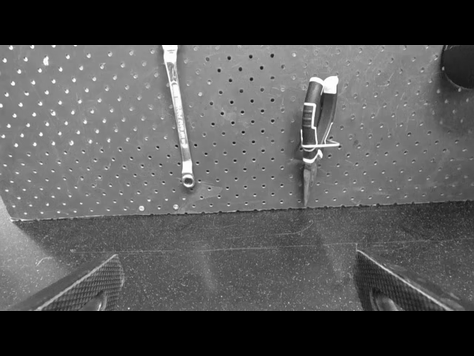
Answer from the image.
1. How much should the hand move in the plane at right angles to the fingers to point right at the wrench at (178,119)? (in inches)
3.3 inches left, 0.2 inches up
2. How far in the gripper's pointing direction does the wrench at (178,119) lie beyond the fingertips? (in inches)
9.2 inches
